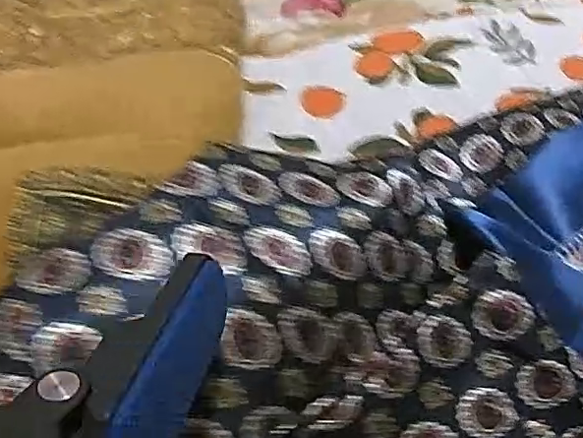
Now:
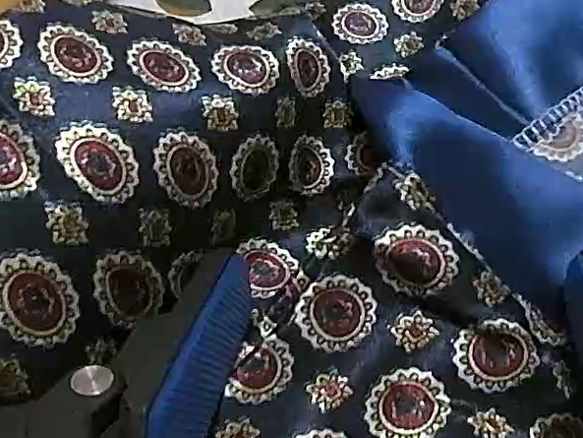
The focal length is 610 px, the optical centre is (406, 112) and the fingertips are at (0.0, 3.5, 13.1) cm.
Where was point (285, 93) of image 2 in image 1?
[395, 208]
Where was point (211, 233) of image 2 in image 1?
[364, 300]
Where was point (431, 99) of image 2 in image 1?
[493, 220]
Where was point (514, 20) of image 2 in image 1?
[551, 168]
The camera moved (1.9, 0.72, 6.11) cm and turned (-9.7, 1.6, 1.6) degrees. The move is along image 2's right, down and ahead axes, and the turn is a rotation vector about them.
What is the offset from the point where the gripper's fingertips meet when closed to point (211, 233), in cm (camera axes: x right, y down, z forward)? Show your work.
Match in image 1: (364, 300)
Lens distortion: small
Without the rotation = (364, 300) rotated by (9.7, -1.6, -1.6) degrees = (352, 193)
Disparity in x = 352 - 211 = 141 px
Pixels from centre = 352 - 406 = -54 px
Depth = (focal length * move right - pixels from centre * move ahead) / disparity = (610 * 1.9 - (-54) * 6.11) / 141 = (1159 - (-329.94)) / 141 = 1488.94 / 141 = 10.6 cm
Right of the camera ~ -3.6 cm
Down from the camera ~ 2.2 cm
Offset = (right, down, depth) - fingertips = (-3.6, 2.2, 10.6) - (0.0, 3.5, 13.1) = (-3.6, -1.3, -2.5) cm
Would the fingertips close on that exact spot? no
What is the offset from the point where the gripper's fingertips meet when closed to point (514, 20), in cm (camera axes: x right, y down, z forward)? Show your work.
Match in image 1: (551, 168)
Lens distortion: too large to triangulate
Depth by eye ~ 16.2 cm
Right of the camera = (x - centre x) * depth / focal length = (514 - 406) * 16.2 / 610 = 2.9 cm
Down from the camera = (y - centre y) * depth / focal length = (20 - 112) * 16.2 / 610 = -2.4 cm
Offset = (right, down, depth) - fingertips = (2.9, -2.4, 16.2) - (0.0, 3.5, 13.1) = (2.9, -5.9, 3.1) cm
Would the fingertips close on that exact spot? no
